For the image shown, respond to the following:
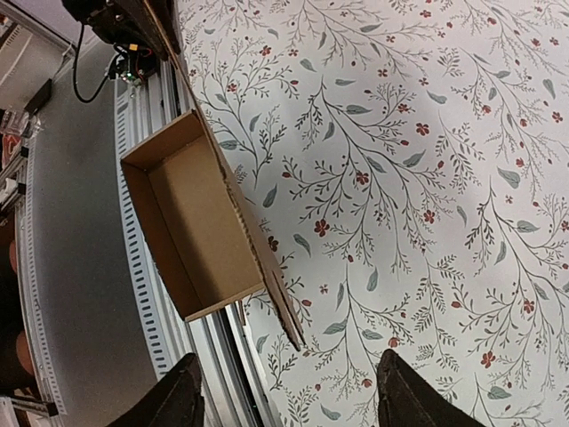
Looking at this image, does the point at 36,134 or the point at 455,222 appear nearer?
the point at 455,222

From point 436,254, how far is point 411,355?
0.376 feet

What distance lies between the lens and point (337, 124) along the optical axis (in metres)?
0.36

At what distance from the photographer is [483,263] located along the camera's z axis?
282 millimetres

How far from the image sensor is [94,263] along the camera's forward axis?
447 mm

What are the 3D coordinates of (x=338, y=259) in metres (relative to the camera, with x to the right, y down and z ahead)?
(0.058, 0.053, 0.333)

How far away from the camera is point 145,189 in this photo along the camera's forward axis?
30.6 centimetres

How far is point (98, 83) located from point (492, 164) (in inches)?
28.96

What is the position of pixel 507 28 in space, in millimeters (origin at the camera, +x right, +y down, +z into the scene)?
(326, -270, 307)

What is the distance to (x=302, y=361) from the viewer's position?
324 mm

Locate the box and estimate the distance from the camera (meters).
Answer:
(190,227), 0.310 meters

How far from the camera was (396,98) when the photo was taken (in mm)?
343

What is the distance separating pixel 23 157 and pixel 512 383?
1.09 meters

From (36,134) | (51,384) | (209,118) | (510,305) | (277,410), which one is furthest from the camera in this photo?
(36,134)

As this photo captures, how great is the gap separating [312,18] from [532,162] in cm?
37.1

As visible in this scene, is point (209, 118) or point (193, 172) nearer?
point (193, 172)

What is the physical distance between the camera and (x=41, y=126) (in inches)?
23.93

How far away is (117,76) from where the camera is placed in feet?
1.71
